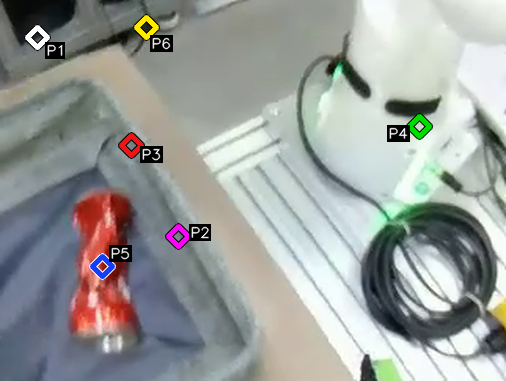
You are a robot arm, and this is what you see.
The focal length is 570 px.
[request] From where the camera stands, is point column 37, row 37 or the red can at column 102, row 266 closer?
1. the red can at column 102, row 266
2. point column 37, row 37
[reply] 1. the red can at column 102, row 266
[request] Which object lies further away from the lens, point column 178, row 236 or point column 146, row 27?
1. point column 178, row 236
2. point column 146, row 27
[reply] 2. point column 146, row 27
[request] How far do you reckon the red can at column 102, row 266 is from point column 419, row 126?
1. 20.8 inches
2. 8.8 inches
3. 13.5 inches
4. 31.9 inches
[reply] 3. 13.5 inches
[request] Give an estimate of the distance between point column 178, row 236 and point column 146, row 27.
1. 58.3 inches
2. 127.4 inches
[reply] 1. 58.3 inches
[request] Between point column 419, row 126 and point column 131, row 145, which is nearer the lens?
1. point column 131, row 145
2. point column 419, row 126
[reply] 1. point column 131, row 145
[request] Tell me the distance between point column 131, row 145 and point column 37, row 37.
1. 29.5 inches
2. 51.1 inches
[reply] 2. 51.1 inches
